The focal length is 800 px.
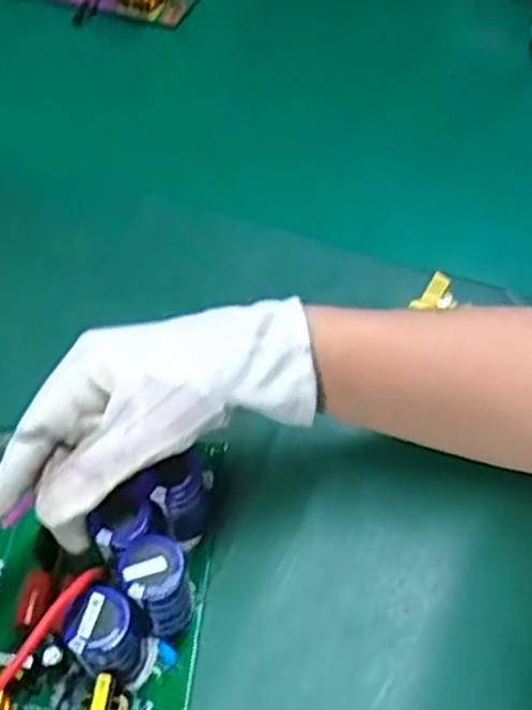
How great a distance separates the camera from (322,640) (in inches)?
15.14

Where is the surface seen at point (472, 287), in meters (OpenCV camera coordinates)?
(0.132, -0.043, 0.518)

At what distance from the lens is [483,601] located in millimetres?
404

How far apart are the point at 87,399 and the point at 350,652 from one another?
0.17m

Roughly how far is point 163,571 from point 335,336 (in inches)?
5.25

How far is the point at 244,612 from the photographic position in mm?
391

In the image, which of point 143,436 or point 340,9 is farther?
point 340,9

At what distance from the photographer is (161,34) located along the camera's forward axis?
0.70 m

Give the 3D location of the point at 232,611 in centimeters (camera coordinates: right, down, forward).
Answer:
(-1.6, 12.4, 39.2)

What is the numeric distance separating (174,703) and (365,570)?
0.363 feet

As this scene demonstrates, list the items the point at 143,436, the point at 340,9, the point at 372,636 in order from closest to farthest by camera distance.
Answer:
the point at 143,436 → the point at 372,636 → the point at 340,9

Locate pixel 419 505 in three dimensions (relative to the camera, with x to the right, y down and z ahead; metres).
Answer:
(0.081, 0.080, 0.430)

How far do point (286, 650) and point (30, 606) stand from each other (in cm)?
12.3

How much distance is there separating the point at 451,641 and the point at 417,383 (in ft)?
0.41

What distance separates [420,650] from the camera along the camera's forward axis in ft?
1.25

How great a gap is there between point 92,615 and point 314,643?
108mm

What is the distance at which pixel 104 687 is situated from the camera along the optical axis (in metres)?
0.35

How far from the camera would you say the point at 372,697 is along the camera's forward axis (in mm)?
373

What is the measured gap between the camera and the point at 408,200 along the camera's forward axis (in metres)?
0.79

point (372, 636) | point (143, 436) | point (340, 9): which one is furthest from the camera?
point (340, 9)

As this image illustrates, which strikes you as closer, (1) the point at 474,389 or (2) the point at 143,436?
(2) the point at 143,436

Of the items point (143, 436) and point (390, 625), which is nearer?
point (143, 436)

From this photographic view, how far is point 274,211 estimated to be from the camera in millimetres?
808
